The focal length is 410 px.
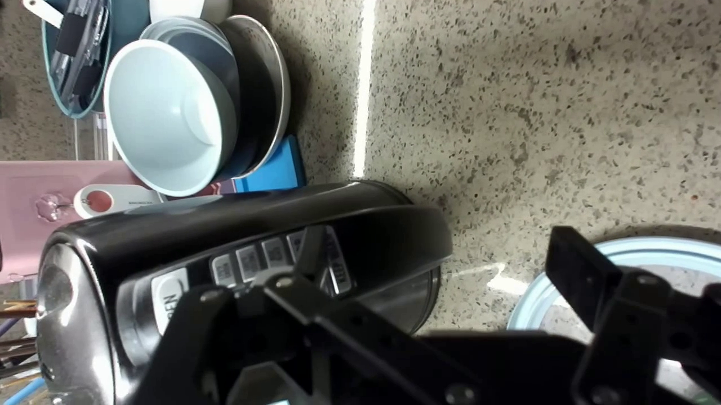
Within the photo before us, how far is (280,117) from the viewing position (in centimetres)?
42.2

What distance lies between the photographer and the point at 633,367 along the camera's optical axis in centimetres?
7.6

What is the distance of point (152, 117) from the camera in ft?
1.455

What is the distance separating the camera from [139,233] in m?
0.192

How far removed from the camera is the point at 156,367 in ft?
0.273

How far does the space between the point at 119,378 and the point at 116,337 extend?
1.7cm

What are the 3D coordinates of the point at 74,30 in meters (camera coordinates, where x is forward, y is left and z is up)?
(0.482, 0.337, 0.203)

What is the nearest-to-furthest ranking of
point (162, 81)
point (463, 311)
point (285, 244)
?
point (285, 244) → point (463, 311) → point (162, 81)

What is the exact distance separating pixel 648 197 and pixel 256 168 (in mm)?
338

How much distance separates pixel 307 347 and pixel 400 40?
0.312m

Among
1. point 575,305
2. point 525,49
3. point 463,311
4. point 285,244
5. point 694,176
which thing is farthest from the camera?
point 463,311

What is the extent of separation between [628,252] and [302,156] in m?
0.305

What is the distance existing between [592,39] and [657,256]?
0.141m

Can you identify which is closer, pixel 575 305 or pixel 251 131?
pixel 575 305

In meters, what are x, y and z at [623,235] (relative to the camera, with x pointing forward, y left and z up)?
(0.260, -0.164, -0.020)

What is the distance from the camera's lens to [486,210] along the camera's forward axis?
315mm

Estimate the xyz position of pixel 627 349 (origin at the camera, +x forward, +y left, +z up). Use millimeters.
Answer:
(83, -53, -29)

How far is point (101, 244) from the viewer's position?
0.179 meters

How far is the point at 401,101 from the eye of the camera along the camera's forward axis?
0.357 metres

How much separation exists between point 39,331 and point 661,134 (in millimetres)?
358

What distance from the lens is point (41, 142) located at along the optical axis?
0.696m

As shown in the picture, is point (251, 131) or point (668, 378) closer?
point (668, 378)

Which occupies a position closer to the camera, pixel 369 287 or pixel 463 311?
pixel 369 287
